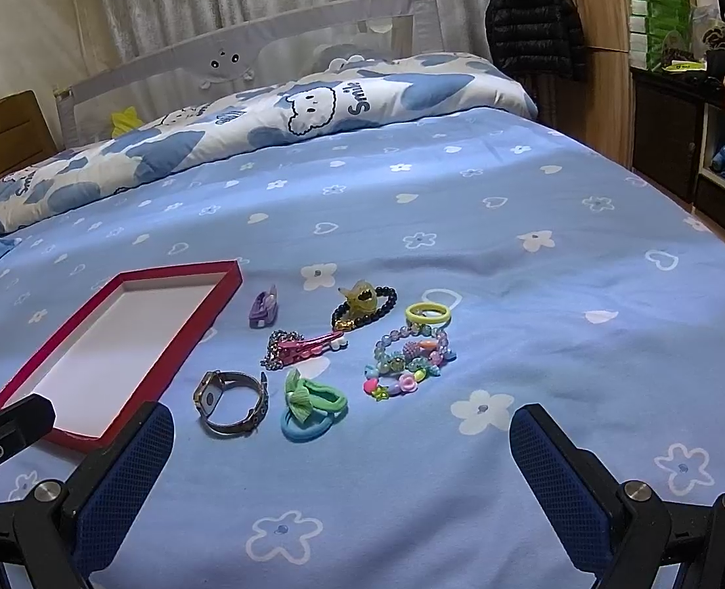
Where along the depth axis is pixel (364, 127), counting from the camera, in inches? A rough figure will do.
~43 in
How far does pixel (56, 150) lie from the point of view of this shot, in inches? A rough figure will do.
~61 in
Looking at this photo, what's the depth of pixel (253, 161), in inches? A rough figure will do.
~39 in
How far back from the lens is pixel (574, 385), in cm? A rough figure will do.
~25 cm
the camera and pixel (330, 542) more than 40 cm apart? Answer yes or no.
no
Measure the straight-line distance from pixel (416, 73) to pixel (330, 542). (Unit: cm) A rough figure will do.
~133 cm
